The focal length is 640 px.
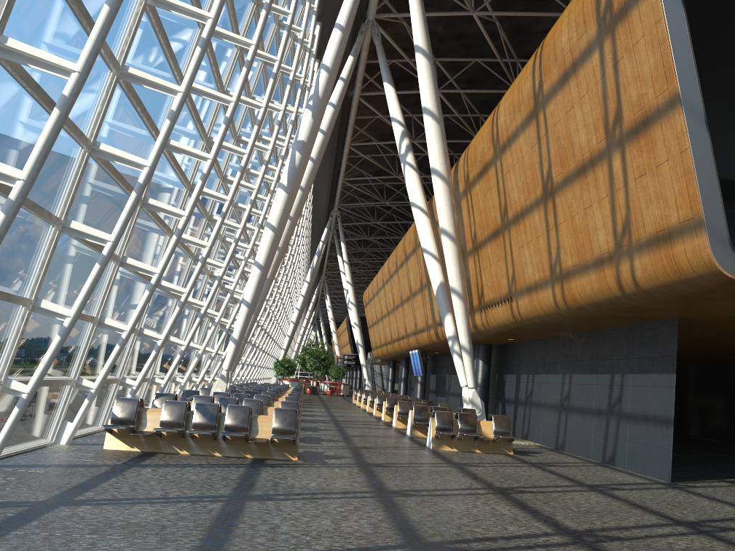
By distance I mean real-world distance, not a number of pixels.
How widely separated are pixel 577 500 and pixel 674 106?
5.38 meters

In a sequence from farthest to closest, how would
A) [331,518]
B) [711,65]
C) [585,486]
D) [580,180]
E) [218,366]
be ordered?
[218,366]
[711,65]
[580,180]
[585,486]
[331,518]

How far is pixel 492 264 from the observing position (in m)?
16.8

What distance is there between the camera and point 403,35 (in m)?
30.2

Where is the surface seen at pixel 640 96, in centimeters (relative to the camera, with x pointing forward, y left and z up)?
(927, -380, 247)

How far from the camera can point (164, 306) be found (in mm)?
15565

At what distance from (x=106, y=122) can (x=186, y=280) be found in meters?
7.77

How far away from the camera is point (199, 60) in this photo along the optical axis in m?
9.13

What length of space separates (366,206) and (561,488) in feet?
161

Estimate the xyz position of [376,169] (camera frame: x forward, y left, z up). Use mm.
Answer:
(48968, -703, 7825)

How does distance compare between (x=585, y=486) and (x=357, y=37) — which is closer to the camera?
(x=585, y=486)

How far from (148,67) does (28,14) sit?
3.54m

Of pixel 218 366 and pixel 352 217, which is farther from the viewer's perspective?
pixel 352 217

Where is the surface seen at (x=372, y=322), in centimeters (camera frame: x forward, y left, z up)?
(4466, -35, -326)

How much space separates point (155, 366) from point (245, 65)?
8.06 meters

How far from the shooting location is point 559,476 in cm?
1113

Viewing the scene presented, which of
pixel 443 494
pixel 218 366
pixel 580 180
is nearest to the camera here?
pixel 443 494

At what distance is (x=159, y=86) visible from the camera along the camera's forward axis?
906cm

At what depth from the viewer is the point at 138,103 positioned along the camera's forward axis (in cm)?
1002

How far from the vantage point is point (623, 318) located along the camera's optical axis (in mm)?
12662

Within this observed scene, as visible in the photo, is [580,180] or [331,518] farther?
[580,180]

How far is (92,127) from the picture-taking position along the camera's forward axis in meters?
8.85

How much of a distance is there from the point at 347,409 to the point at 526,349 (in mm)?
12396
